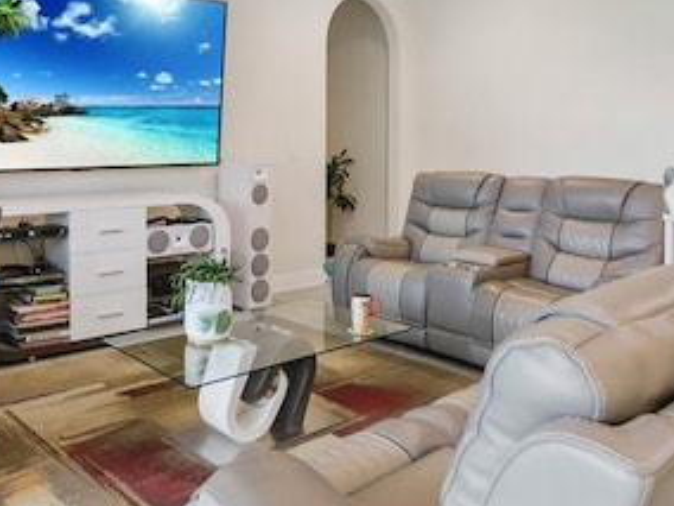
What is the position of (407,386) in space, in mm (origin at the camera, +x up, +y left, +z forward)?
(-614, -318, 3581)

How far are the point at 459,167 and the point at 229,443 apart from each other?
361 cm

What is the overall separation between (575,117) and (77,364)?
3.67m

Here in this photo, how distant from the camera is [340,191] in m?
6.75

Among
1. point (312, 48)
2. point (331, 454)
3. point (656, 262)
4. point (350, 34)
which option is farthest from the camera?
point (350, 34)

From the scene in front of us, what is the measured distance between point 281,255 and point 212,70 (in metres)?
1.54

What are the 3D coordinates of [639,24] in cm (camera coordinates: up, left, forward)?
(150, -196, 481)

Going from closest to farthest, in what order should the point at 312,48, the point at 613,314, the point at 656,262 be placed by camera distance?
the point at 613,314
the point at 656,262
the point at 312,48

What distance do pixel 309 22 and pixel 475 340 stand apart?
2.83 m

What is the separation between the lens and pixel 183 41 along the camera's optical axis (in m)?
4.45

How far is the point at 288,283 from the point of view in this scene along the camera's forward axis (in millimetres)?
5578

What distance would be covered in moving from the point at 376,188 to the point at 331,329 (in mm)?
3570

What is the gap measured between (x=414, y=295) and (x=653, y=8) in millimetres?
2513

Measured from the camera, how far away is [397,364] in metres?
3.89

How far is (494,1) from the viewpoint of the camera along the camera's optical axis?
550 centimetres

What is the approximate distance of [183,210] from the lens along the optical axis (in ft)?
15.5

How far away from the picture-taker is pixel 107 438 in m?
2.83

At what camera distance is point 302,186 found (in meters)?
5.54

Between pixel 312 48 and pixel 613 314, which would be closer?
pixel 613 314

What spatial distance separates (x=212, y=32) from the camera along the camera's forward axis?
458cm

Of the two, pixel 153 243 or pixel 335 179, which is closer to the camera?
pixel 153 243

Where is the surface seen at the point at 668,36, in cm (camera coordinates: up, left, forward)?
(138, -208, 470)

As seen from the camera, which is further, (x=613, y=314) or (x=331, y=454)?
(x=331, y=454)
